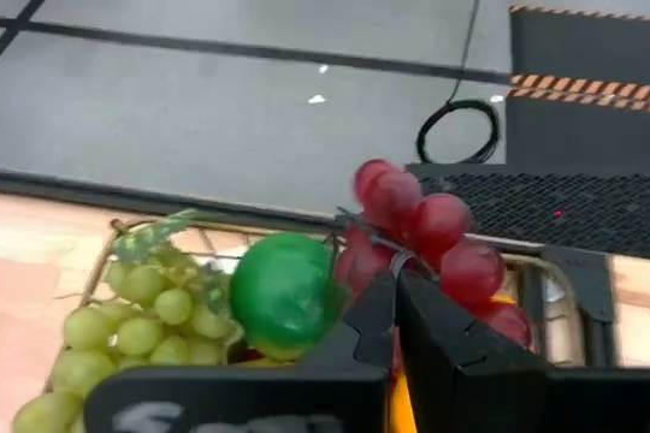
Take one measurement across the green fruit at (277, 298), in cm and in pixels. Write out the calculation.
Physical size: about 5.3 cm
Edges: (243, 327), (330, 257)
Apparent size = sqrt((330 - 243)^2 + (327 - 257)^2) = 112 px
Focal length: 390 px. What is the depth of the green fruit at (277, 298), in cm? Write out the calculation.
Depth = focal length * physical size / apparent size = 390 * 5.3 / 112 = 18.5 cm
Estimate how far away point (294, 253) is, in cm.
19.6
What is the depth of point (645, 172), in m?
0.73
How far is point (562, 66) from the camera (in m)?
1.65
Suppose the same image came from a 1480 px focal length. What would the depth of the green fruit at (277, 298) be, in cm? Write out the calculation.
Depth = focal length * physical size / apparent size = 1480 * 5.3 / 112 = 70.0 cm
